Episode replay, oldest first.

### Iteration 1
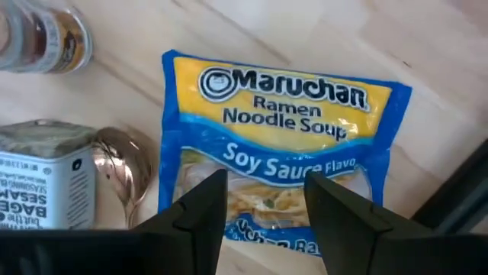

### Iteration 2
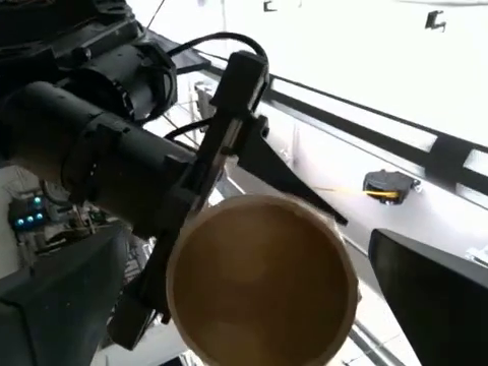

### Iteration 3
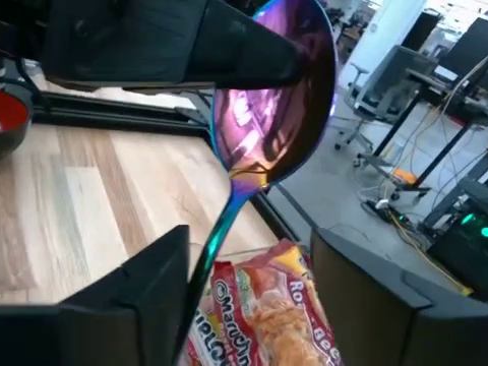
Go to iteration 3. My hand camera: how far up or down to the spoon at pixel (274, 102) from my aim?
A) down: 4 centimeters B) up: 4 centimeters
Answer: B
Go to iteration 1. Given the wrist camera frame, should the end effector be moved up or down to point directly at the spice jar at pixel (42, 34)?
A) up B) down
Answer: A
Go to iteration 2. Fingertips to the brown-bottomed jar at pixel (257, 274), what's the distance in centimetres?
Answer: 1 centimeter
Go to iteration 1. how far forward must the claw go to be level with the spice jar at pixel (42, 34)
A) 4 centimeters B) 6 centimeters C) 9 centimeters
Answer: A
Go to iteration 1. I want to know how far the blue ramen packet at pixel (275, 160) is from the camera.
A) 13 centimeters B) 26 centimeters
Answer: A
